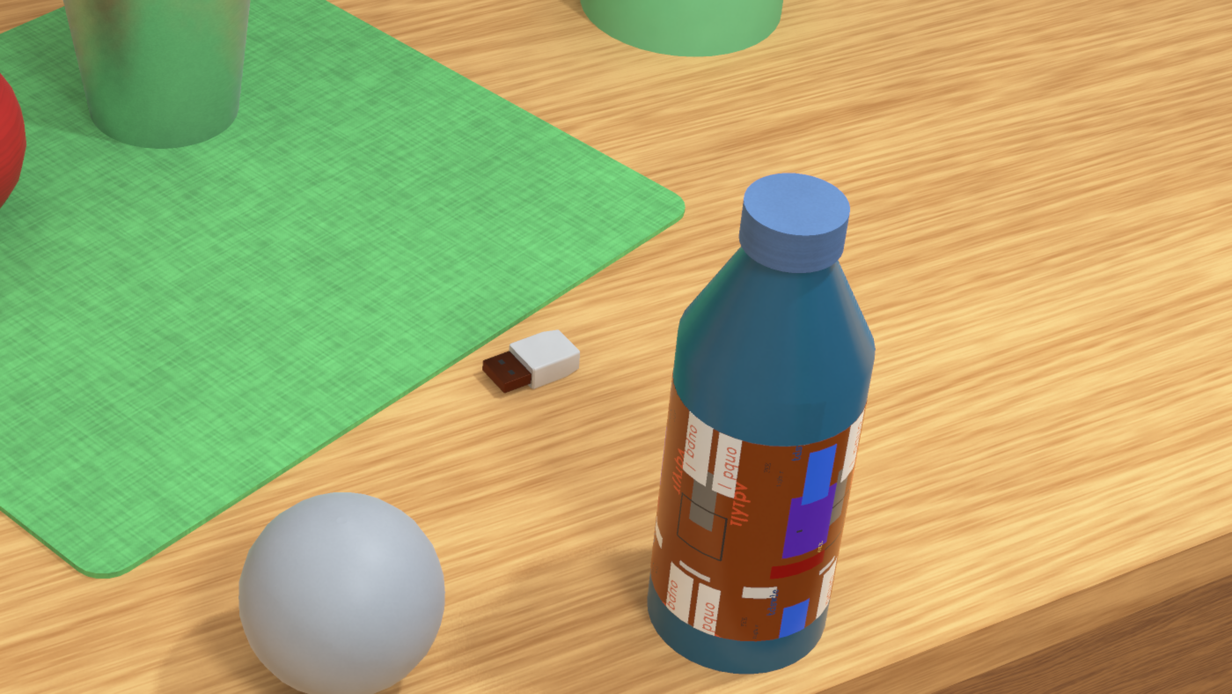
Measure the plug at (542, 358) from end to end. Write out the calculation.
Real size ≈ 3.4 cm
Endpoints: (490, 378), (575, 346)
Size in the image = √((575 - 490)² + (378 - 346)²) = 91 px
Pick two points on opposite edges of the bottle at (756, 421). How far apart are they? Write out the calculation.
Real size ≈ 5.7 cm
Endpoints: (668, 411), (860, 434)
Size in the image = √((860 - 668)² + (434 - 411)²) = 193 px
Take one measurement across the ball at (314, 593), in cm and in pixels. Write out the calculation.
Real size ≈ 6.1 cm
Endpoints: (238, 593), (444, 593)
Size in the image = 444 - 238 = 206 px
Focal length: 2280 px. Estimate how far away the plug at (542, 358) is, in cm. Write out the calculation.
Depth = focal length × real size / size in the image = 2280 × 3.4 / 91 = 85.2 cm
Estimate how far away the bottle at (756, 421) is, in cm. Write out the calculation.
Depth = focal length × real size / size in the image = 2280 × 5.7 / 193 = 67.3 cm
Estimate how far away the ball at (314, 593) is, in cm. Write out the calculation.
Depth = focal length × real size / size in the image = 2280 × 6.1 / 206 = 67.5 cm
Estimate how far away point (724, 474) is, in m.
0.668
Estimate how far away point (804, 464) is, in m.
0.663
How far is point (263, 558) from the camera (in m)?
0.669
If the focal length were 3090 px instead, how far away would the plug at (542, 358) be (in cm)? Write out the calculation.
Depth = focal length × real size / size in the image = 3090 × 3.4 / 91 = 115.5 cm
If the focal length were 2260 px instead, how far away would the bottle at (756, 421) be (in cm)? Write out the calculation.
Depth = focal length × real size / size in the image = 2260 × 5.7 / 193 = 66.7 cm
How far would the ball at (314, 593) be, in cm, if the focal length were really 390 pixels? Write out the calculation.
Depth = focal length × real size / size in the image = 390 × 6.1 / 206 = 11.5 cm
